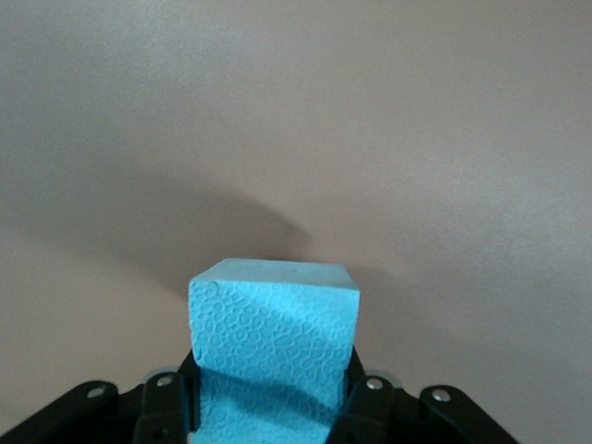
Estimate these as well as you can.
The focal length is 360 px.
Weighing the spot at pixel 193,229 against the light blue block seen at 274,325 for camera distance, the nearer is the light blue block seen at 274,325.
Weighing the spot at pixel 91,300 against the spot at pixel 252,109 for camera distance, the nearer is the spot at pixel 252,109.
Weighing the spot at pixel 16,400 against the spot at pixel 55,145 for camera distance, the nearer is the spot at pixel 55,145.
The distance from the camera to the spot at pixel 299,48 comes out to 19.2 cm.
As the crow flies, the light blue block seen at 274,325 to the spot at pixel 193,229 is 11.5 cm.
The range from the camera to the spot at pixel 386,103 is 19.5 cm.
